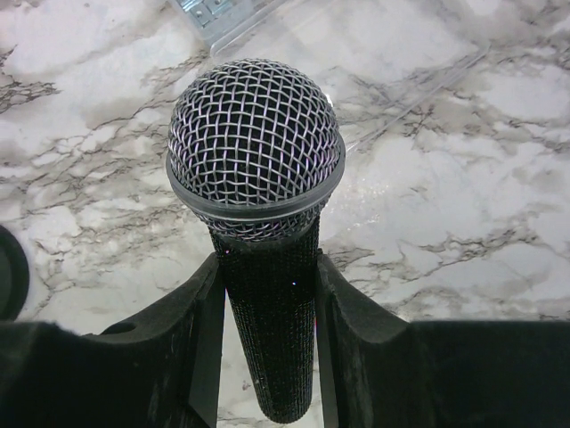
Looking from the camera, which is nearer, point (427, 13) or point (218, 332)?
point (218, 332)

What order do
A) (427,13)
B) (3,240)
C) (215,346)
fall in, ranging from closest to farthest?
(215,346), (3,240), (427,13)

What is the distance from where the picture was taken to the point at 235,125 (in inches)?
3.32

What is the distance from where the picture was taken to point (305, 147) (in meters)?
0.087

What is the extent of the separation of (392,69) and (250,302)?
26.3 centimetres

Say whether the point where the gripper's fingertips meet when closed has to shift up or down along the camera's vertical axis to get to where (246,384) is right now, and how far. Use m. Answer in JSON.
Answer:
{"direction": "down", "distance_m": 0.121}

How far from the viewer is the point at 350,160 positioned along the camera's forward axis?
0.301 metres

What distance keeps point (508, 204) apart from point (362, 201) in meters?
0.127

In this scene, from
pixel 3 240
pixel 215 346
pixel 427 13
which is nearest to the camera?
pixel 215 346

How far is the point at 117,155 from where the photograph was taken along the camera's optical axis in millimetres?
302

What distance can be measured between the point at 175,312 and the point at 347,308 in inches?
1.68

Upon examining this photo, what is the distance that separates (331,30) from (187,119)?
269 mm

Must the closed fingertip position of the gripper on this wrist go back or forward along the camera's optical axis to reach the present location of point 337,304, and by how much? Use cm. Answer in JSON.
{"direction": "back", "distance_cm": 5.9}

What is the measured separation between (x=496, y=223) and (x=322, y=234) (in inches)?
5.92

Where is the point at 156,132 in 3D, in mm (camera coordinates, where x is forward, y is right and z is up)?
(303, -114, 72)

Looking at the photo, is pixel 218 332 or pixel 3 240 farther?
pixel 3 240

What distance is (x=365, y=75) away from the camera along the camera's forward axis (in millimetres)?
306

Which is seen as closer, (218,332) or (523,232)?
(218,332)

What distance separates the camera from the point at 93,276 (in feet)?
0.969

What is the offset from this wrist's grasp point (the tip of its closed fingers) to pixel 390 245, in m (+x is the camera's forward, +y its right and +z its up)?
(0.148, 0.094, -0.006)

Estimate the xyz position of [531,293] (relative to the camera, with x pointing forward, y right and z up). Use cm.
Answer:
(29.5, 20.8, -6.6)

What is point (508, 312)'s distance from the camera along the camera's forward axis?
295 mm

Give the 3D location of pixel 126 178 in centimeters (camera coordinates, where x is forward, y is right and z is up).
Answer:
(30.0, -13.9, 3.2)

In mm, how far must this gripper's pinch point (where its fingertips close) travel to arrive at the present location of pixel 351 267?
161

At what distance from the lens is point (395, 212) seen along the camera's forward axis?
0.981ft

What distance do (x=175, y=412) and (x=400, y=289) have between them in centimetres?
25.5

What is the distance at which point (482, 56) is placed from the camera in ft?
1.008
